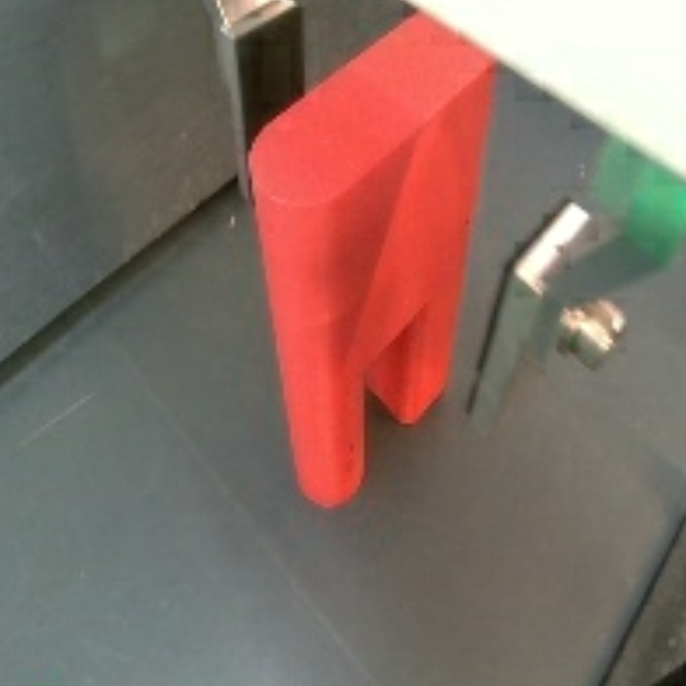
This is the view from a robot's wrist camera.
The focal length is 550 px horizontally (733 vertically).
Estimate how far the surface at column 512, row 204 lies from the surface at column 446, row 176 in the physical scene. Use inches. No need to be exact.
5 in
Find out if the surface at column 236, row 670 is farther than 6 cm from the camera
yes
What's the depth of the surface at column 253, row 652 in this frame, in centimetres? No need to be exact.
16 cm
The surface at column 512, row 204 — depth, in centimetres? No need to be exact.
25 cm
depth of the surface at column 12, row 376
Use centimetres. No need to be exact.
21 cm
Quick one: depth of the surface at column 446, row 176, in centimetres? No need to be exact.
13 cm
